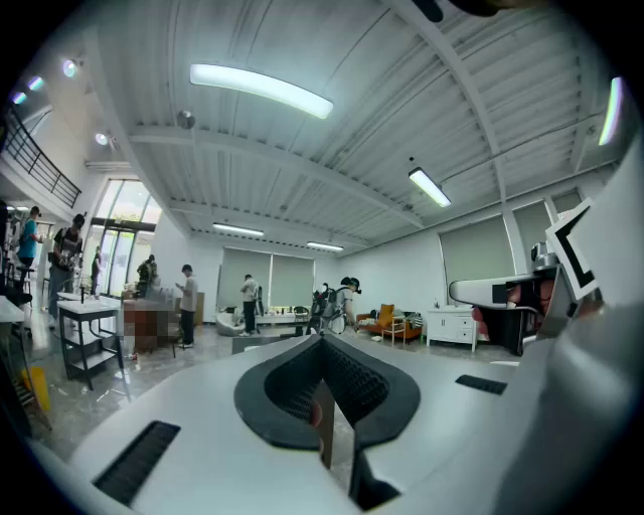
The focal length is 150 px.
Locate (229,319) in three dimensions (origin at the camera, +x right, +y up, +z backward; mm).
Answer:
(-2690, -1781, -3862)

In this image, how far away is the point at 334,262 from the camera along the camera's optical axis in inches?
263.81

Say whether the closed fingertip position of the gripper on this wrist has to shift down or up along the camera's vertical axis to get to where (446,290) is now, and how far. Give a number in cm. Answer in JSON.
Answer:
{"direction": "down", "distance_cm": 69.7}

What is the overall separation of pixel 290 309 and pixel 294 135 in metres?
5.387

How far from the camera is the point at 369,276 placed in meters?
5.010

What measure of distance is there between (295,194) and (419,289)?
12.250 feet

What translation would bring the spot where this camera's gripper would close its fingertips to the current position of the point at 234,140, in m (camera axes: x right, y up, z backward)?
(-1.045, 1.462, -1.277)

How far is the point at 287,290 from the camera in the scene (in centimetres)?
562.1

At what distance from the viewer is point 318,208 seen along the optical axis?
3.203 m

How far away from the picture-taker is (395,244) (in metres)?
4.302

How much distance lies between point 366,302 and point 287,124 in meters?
5.069

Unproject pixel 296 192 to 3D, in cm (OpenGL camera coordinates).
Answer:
(-47.8, 121.9, -265.3)

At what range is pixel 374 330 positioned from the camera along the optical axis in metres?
3.584

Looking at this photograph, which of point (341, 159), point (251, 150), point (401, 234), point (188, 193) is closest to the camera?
point (251, 150)

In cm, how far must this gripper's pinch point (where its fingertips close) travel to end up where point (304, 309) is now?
594.7

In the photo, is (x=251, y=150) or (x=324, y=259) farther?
(x=324, y=259)

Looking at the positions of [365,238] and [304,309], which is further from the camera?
[304,309]

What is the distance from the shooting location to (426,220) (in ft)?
10.602

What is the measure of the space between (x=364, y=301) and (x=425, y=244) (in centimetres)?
266.8

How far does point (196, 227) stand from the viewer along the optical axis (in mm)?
4014

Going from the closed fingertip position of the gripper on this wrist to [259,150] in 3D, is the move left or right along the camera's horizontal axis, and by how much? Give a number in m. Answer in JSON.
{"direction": "left", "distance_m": 0.770}

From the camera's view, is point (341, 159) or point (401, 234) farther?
point (401, 234)

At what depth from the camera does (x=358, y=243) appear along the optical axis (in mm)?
4808

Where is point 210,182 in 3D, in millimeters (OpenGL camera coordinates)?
(-1973, 1349, -2171)

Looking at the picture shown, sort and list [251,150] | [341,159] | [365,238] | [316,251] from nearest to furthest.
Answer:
[251,150], [341,159], [365,238], [316,251]

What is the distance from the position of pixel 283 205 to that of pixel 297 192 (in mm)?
569

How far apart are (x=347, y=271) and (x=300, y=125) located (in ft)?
17.005
